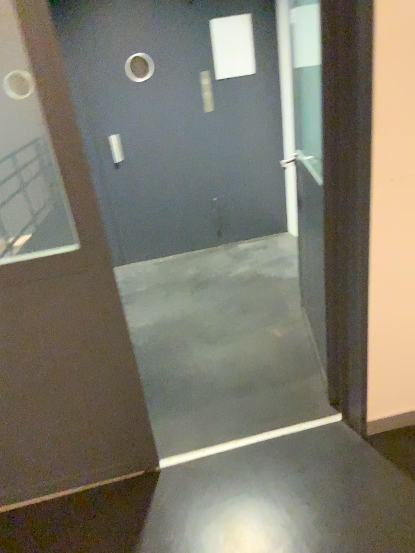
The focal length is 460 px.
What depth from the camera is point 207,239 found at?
4156mm

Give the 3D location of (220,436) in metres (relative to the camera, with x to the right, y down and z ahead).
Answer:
(0.06, 0.75, 2.06)

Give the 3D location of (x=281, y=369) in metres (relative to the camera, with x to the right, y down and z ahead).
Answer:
(0.40, 0.53, 2.43)

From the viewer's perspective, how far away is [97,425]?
1839 mm

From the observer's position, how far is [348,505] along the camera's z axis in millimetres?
1677

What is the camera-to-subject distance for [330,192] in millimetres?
1785

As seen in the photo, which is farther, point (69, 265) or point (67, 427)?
point (67, 427)

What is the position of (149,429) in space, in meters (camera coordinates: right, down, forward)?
(-0.25, 0.69, 1.97)

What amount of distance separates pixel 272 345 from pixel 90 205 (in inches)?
60.0

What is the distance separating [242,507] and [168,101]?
9.71 feet

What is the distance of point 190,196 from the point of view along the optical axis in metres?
3.97

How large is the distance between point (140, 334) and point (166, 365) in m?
0.39

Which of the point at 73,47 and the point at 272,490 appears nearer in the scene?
the point at 272,490

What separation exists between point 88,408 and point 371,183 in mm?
1333

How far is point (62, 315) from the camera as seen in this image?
5.31 feet

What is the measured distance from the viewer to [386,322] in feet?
5.72

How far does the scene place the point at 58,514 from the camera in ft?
5.92

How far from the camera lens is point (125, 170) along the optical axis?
12.4 feet

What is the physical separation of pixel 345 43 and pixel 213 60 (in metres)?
2.30

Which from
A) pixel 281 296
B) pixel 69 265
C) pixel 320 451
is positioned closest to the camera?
pixel 69 265

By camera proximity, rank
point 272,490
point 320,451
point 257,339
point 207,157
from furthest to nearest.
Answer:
point 207,157, point 257,339, point 320,451, point 272,490

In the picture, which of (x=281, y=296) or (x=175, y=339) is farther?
(x=281, y=296)

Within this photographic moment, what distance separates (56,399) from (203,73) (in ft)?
9.15
